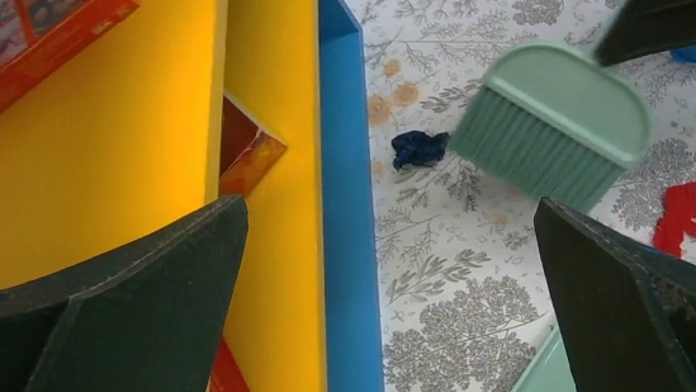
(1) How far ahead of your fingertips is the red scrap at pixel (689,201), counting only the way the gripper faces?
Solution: 16.5 cm.
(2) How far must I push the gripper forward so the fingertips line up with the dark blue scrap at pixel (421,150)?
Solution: 24.1 cm.
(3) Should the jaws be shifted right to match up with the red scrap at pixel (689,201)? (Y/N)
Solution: Y.
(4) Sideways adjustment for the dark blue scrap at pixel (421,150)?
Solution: Right: 2.6 cm.
